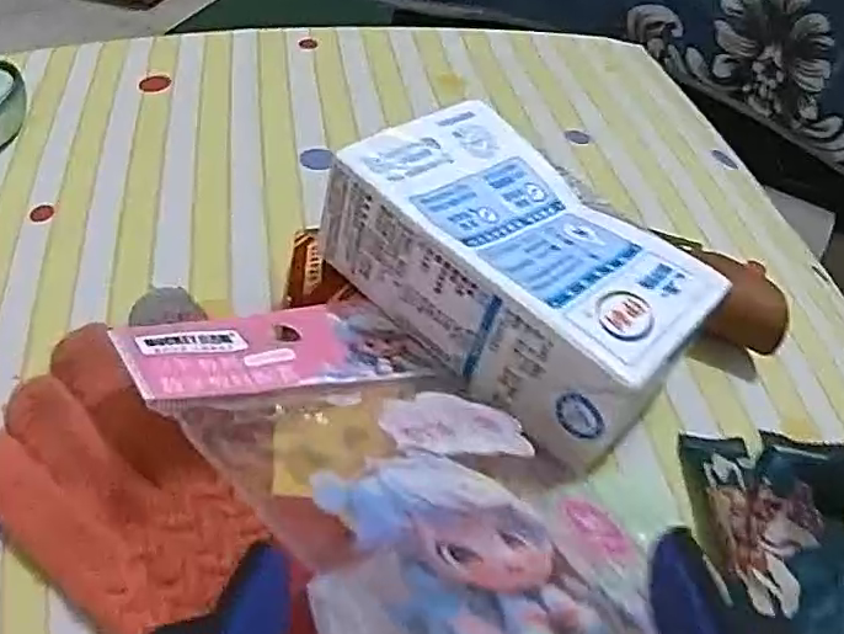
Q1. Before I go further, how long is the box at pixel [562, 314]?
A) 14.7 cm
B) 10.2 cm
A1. B)

